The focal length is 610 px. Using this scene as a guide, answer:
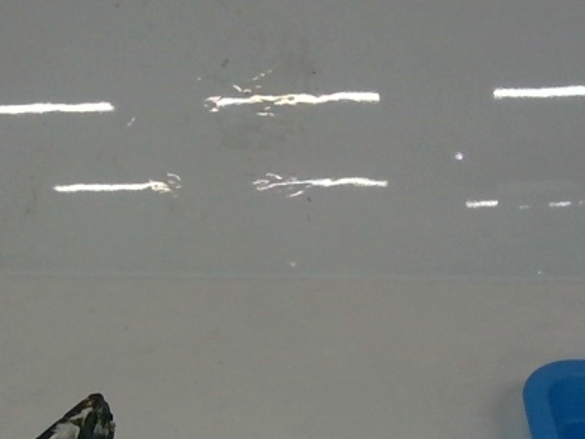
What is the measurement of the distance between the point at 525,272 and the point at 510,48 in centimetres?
18.5

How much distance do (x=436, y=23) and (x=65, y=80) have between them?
329 mm

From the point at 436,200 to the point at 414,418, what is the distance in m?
0.21

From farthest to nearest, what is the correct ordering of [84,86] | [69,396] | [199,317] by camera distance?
[84,86], [199,317], [69,396]

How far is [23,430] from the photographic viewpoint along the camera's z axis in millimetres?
393

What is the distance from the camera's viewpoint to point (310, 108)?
531mm

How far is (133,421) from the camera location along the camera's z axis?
392 mm

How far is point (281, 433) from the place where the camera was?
0.37 meters

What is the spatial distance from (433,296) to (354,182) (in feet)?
0.40

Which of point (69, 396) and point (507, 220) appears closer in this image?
point (69, 396)

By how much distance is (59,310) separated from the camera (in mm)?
516

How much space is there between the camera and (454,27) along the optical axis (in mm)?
503

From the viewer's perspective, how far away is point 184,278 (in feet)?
1.78

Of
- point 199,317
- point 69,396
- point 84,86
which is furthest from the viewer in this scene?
point 84,86

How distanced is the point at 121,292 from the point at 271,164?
6.82 inches

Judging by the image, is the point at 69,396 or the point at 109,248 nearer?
the point at 69,396

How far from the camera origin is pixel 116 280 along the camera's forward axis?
21.68 inches

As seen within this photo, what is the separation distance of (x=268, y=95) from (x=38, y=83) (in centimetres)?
21.3

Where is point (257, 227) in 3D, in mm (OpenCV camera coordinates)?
(-32, 8, 548)

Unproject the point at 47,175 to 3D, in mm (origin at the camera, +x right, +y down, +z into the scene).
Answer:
(-228, -40, 575)

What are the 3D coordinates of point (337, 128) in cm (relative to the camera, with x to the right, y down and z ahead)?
(3.8, -7.7, 52.8)

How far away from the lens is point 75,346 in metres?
0.47
